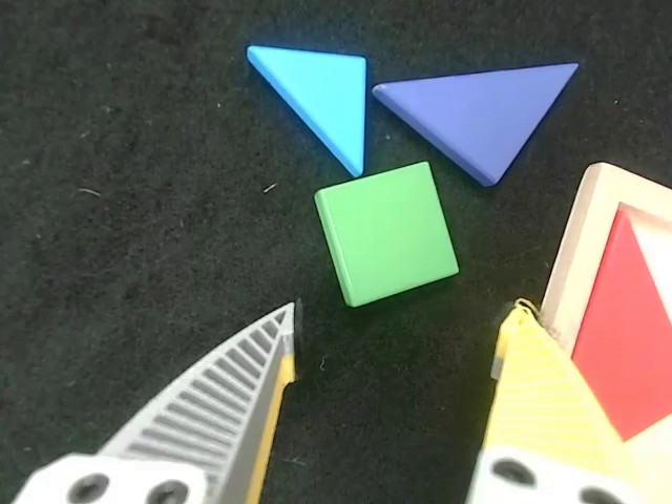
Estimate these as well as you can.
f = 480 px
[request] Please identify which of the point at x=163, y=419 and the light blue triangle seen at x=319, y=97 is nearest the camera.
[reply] That would be the point at x=163, y=419.
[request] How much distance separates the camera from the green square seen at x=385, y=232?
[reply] Somewhere near 139 millimeters.
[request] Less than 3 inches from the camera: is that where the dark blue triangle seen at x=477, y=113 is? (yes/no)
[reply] no
